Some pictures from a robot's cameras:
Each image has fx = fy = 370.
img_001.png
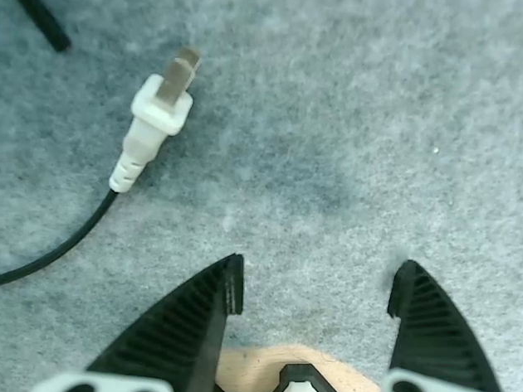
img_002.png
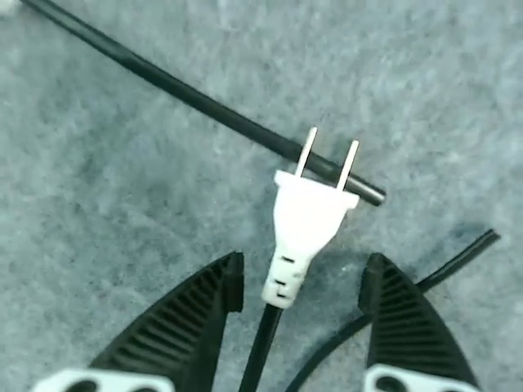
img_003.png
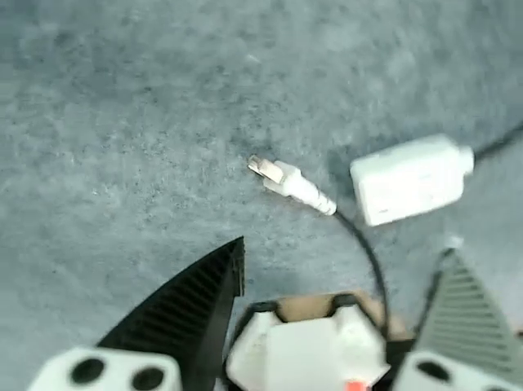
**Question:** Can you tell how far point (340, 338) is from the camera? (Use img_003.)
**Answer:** 235 millimetres

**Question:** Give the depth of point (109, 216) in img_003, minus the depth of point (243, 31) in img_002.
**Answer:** 82 millimetres

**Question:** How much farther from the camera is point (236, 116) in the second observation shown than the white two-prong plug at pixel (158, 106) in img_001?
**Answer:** 25 millimetres

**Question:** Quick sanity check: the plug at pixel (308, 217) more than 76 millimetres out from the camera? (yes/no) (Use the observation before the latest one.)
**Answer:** Yes

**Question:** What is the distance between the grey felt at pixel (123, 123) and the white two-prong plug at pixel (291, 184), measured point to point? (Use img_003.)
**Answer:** 85 millimetres

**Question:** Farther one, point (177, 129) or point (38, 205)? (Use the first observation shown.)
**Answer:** Point (38, 205)

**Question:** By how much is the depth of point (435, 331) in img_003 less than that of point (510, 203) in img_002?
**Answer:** 34 millimetres

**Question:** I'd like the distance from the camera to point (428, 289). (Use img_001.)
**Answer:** 106 millimetres

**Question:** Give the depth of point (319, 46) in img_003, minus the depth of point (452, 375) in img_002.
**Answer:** 82 millimetres

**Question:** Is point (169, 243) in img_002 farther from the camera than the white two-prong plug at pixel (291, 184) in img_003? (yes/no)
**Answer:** No

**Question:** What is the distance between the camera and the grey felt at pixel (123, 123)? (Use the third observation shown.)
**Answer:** 177 millimetres

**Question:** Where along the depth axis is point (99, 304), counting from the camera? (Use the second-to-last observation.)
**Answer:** 167 millimetres

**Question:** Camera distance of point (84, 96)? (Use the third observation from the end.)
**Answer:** 123 millimetres

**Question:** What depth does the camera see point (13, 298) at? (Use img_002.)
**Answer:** 176 millimetres

